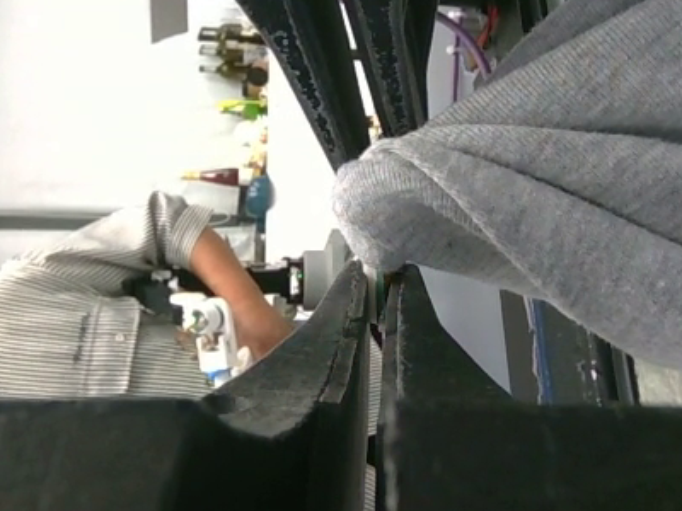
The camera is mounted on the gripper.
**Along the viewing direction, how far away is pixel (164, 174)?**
Approx. 2.77 metres

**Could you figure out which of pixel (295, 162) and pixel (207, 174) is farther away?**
Pixel (207, 174)

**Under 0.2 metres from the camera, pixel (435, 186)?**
Yes

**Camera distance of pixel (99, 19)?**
Approx. 2.82 metres

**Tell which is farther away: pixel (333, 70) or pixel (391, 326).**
Pixel (333, 70)

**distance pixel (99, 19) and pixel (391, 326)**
Approx. 3.07 metres

